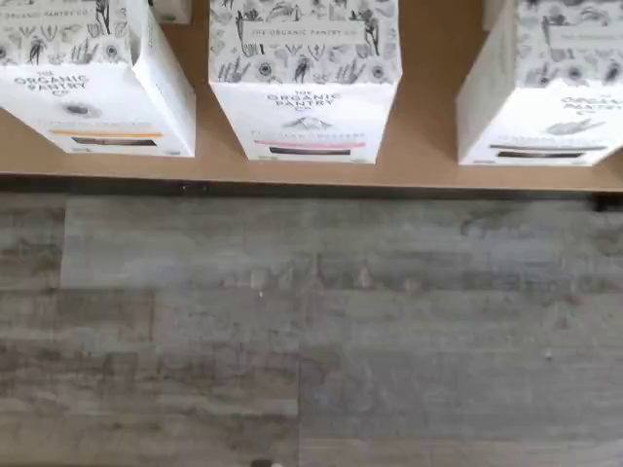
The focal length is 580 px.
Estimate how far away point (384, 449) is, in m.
0.573
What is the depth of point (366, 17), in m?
0.369
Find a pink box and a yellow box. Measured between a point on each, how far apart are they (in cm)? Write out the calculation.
Pink box: at (304, 88), depth ~ 37.5 cm
Yellow box: at (89, 88), depth ~ 40.7 cm
Difference in the image plane ~ 14.9 cm
Depth difference = 40.7 - 37.5 = 3.2 cm
Distance = sqrt(difference in the image plane**2 + depth difference**2) = sqrt(14.9**2 + 3.2**2) = 15.2 cm
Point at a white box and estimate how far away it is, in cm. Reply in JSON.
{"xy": [545, 92], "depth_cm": 37.3}
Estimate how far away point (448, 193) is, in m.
0.589
